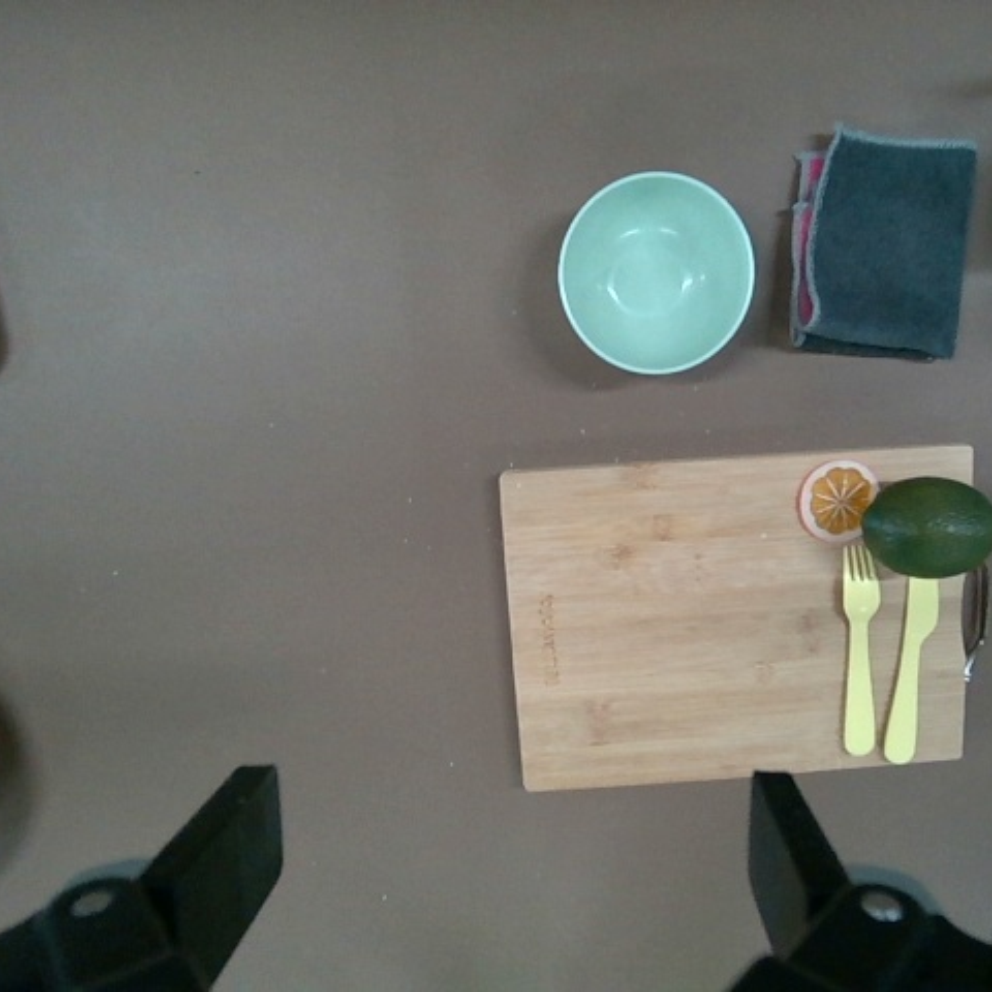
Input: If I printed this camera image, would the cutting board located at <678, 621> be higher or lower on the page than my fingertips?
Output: Higher.
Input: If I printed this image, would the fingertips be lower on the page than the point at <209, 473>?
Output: Yes.
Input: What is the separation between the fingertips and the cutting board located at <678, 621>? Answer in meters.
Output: Roughly 0.412 m.
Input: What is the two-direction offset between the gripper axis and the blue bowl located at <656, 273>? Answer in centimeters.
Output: 6.7 cm right, 16.5 cm up.
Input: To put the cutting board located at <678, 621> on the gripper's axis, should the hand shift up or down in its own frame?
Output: Down.
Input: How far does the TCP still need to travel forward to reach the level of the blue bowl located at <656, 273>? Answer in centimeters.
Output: Roughly 38.4 cm.
